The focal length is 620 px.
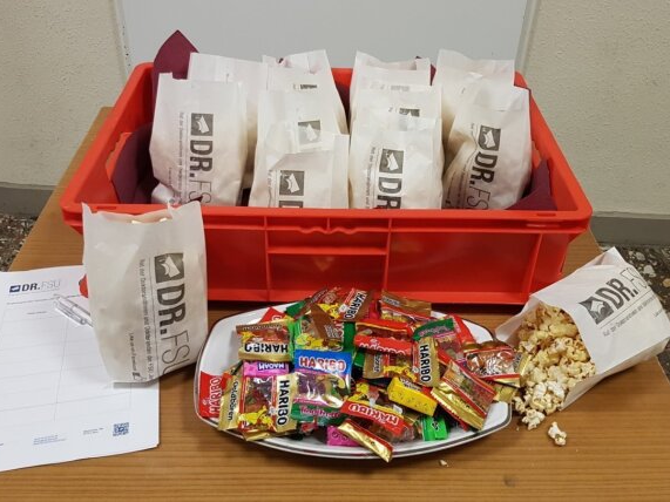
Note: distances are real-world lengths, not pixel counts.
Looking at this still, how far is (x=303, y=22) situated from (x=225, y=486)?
1034 millimetres

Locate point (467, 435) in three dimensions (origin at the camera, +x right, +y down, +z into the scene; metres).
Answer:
(0.11, 0.16, 0.53)

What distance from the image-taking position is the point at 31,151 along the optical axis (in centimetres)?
158

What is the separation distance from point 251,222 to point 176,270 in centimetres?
9

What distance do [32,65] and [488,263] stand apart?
1.22m

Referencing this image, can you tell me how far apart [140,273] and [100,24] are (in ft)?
3.32

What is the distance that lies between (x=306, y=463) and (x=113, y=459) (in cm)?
17

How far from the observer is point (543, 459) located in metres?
0.55

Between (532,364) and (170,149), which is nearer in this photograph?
(532,364)

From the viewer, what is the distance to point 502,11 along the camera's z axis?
1.28m

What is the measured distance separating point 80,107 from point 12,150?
251 millimetres

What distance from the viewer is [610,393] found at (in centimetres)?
61

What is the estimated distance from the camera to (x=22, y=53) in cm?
140

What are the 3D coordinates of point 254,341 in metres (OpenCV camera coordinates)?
(-0.07, 0.08, 0.57)

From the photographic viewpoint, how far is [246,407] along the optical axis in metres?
0.53

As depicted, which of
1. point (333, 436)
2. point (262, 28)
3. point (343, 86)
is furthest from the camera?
point (262, 28)

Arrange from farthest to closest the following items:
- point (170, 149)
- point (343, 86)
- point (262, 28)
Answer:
point (262, 28) > point (343, 86) > point (170, 149)

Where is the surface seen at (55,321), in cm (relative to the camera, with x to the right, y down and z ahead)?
(-30, 8, 68)

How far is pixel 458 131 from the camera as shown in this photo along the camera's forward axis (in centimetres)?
74

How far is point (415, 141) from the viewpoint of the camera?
687 mm

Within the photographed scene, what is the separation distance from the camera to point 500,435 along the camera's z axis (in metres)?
0.57

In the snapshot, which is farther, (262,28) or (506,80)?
(262,28)

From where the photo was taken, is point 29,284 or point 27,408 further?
point 29,284
